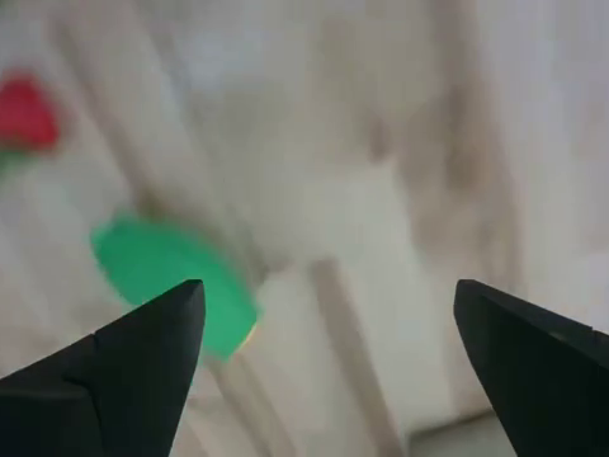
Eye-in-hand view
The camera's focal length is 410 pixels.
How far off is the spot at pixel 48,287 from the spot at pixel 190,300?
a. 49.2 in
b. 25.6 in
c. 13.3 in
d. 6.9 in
d.
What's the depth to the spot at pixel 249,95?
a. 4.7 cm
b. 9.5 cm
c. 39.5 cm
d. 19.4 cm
d.
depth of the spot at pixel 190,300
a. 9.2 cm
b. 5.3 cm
a.
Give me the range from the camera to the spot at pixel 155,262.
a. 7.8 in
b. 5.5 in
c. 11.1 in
a.
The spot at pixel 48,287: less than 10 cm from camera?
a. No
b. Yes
a.
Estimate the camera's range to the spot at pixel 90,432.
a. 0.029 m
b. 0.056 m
b.
